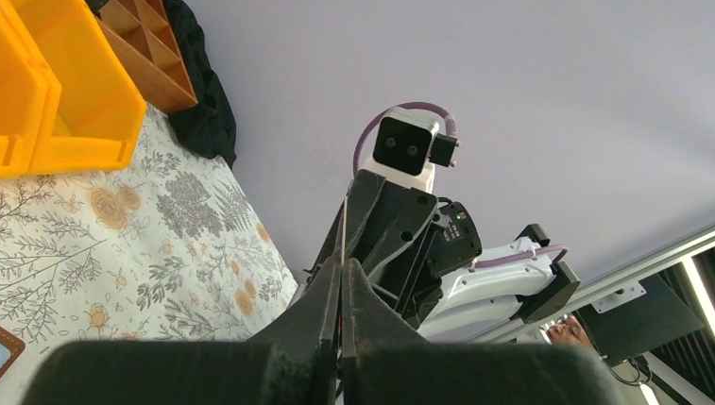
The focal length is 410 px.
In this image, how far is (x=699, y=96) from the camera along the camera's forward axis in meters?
0.756

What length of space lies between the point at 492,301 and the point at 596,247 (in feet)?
1.394

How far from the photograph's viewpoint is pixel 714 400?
3648mm

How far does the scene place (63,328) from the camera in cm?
27.5

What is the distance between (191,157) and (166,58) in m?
0.158

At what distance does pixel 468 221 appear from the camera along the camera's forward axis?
368 millimetres

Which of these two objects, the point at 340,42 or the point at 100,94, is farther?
the point at 340,42

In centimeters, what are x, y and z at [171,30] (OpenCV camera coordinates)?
(-30.7, -28.3, 66.5)

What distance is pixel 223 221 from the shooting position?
607mm

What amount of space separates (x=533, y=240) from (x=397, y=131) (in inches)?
12.31

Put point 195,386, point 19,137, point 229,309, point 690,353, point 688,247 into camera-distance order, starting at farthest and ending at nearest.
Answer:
point 690,353 > point 688,247 > point 229,309 > point 19,137 > point 195,386

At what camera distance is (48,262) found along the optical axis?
28.9cm

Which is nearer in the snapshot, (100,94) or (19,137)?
(19,137)

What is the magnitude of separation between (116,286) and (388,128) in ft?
0.870

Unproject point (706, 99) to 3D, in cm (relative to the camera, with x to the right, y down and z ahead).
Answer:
(63.9, -18.8, 75.6)

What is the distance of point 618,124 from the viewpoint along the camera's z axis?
0.777 m

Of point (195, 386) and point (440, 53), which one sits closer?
point (195, 386)

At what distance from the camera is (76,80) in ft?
1.234

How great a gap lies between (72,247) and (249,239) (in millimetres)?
354

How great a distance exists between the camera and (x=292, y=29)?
2.560ft

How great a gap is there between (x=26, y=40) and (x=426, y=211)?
0.964 ft

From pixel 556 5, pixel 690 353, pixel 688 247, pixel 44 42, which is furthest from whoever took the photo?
pixel 690 353

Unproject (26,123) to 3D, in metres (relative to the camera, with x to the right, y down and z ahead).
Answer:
(-0.219, -0.053, 0.262)
